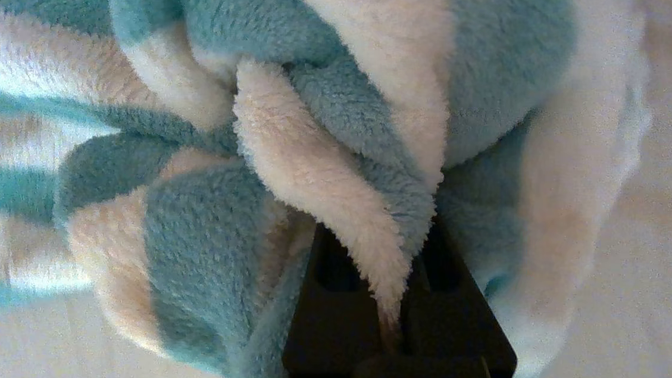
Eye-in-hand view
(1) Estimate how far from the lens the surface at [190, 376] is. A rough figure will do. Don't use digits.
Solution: seven inches
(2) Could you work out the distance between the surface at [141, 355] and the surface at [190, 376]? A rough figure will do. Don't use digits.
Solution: one inch
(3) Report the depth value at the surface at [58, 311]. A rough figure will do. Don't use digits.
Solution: eight inches
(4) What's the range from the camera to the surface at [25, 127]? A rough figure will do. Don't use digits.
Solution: seven inches
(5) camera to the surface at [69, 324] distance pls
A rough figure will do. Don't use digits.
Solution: eight inches
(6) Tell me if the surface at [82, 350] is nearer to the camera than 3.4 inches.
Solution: no
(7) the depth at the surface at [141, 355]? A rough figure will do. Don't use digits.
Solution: eight inches
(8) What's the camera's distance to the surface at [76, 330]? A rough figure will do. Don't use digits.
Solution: eight inches
